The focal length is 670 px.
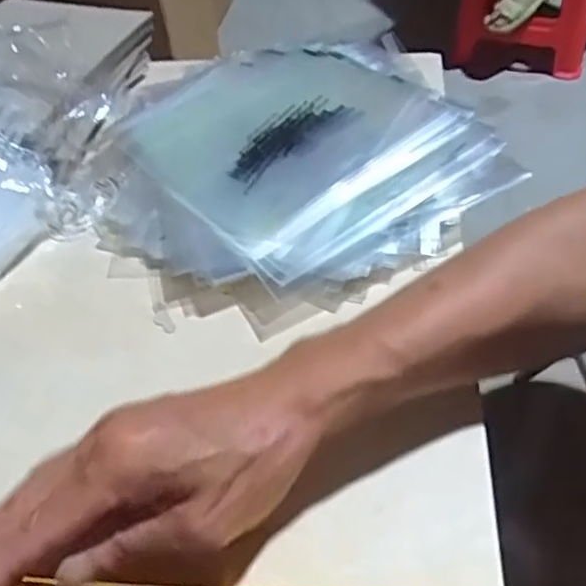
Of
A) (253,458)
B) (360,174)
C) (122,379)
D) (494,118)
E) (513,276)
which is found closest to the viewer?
(253,458)

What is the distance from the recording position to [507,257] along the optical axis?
0.338 metres

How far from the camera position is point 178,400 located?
296mm

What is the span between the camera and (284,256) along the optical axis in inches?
17.05

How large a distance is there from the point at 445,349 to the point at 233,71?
1.190 ft

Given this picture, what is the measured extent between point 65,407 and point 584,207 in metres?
0.317

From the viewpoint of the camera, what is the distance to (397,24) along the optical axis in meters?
2.103

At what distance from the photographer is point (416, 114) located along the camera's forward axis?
50.4 cm

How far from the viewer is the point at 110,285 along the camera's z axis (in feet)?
1.528

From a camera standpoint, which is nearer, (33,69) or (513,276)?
(513,276)

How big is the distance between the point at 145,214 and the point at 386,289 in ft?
0.600

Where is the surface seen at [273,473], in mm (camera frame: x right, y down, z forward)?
(-9, 79, 294)

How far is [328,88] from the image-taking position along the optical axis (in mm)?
548

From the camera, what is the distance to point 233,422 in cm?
28.9

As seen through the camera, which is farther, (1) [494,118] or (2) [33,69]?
(1) [494,118]

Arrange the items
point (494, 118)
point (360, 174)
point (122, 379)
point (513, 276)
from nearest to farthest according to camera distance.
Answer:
point (513, 276), point (122, 379), point (360, 174), point (494, 118)

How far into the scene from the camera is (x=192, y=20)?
152.1 centimetres

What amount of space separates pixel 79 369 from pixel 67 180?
0.183 m

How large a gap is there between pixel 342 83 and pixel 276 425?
350 millimetres

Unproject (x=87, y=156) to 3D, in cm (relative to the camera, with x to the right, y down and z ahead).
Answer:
(-16.0, -10.7, 52.3)

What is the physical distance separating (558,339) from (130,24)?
18.65 inches

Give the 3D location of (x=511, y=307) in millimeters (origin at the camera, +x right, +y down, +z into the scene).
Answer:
(107, 7, 327)
